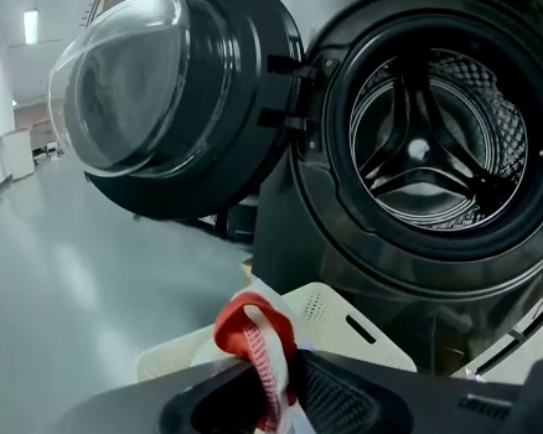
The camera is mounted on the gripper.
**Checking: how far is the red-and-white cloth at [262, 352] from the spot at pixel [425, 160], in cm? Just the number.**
75.2

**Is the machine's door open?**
Yes, it's open.

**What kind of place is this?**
A large indoor room with a smooth grey floor

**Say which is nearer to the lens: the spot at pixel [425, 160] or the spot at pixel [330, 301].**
spot at pixel [330, 301]

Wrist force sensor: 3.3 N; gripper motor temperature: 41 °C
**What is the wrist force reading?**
The wrist force sensor reads 3.3 N.

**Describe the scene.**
A dark front-loading washing machine stands with its round door open, showing an empty metal drum. In front of it, a gripper holds a red and white cloth above a cream-coloured plastic basket. A smooth grey floor stretches away to the left, under a bright ceiling light.

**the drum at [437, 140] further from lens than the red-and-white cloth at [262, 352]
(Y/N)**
Y

